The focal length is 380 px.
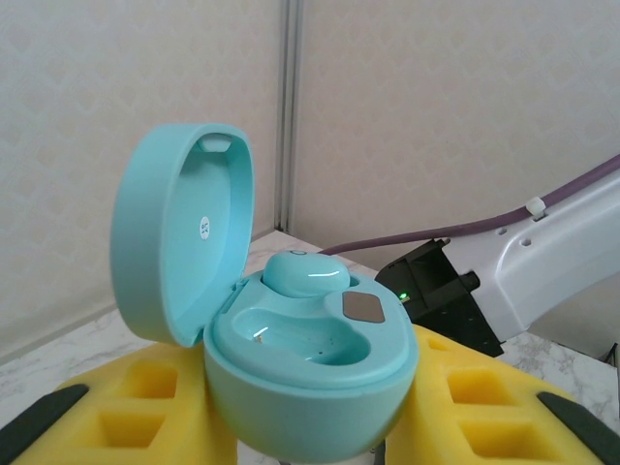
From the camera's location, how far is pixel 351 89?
0.780m

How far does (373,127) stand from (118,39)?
0.478 metres

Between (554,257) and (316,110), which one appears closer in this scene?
(554,257)

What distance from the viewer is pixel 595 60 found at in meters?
0.546

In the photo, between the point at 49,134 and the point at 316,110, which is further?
the point at 316,110

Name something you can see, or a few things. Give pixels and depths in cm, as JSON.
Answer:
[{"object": "seated teal earbud", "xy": [305, 273], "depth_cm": 8.6}, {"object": "charging case", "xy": [310, 369], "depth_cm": 5.6}]

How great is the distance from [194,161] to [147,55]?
1.968 feet

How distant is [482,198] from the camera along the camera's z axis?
698 millimetres

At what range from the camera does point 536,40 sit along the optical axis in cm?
57.7

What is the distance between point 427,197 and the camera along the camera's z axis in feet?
2.494

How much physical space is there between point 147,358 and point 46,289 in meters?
0.621

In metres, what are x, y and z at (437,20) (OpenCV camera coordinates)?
(0.223, -0.364, 0.646)

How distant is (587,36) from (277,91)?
0.561 meters

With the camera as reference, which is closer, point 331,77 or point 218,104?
point 218,104

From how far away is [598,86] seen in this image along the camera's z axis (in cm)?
55.3

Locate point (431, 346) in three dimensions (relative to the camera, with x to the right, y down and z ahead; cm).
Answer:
(2.5, 2.3, 7.7)

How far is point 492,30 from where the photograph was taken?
1.984 ft

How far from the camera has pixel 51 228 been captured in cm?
54.1
